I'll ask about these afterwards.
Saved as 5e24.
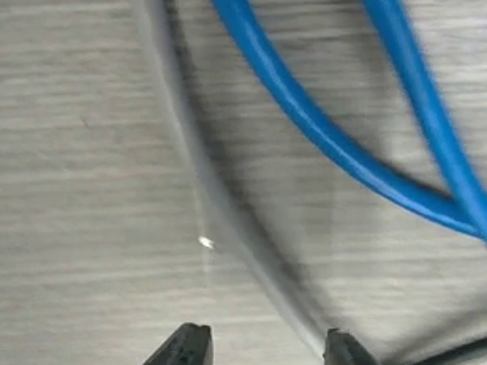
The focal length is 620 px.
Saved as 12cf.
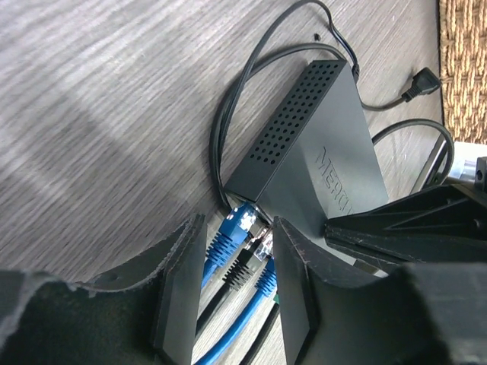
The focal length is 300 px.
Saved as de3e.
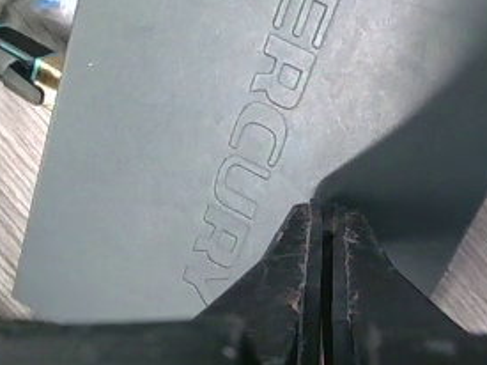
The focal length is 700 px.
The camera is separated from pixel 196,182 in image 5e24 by 14.6 centimeters.
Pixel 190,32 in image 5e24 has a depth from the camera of 12.7 centimeters.
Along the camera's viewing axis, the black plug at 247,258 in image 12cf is 16.9 centimeters out.
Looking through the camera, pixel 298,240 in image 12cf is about 10.5 centimeters away.
